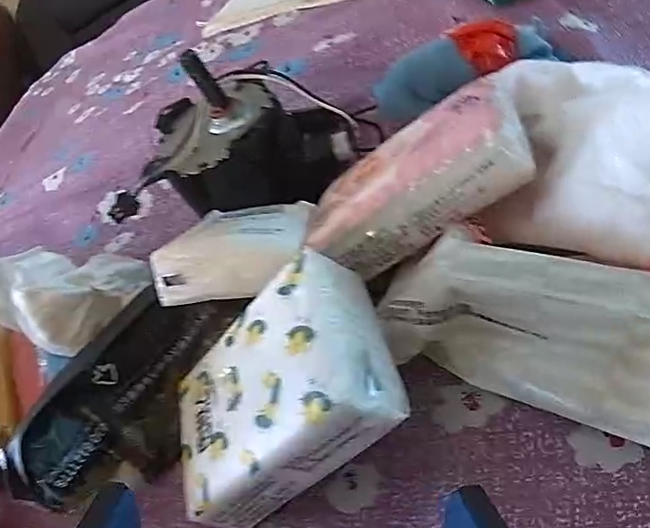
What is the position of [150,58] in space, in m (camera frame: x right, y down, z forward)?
(-0.166, -0.206, 0.516)

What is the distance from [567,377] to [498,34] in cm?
15.1

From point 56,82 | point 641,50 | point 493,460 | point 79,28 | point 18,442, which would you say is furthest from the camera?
point 79,28

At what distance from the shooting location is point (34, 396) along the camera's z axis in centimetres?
23.2

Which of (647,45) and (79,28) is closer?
(647,45)

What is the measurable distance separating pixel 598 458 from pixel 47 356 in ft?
0.774

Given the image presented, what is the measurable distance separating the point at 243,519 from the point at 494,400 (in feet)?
0.271

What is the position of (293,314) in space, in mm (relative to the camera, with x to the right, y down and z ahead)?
(-8, 13, 146)

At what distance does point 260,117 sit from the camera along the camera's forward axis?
219 mm

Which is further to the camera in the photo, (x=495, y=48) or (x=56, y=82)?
(x=56, y=82)

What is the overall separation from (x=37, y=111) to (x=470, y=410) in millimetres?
669

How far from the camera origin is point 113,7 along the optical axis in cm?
146.4

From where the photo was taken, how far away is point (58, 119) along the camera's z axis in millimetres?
555

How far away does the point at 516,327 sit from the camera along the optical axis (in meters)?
0.141

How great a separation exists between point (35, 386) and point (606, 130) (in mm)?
250

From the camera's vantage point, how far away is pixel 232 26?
0.454m

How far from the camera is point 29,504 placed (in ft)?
0.702

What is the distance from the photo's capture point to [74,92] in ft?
1.963

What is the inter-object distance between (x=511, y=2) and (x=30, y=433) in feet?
0.991

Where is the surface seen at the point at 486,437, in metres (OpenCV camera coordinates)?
(0.046, 0.048, 0.150)

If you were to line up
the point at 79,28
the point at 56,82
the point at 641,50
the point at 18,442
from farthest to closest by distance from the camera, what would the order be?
1. the point at 79,28
2. the point at 56,82
3. the point at 641,50
4. the point at 18,442

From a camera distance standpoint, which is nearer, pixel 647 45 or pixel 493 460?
pixel 493 460

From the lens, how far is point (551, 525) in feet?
0.415
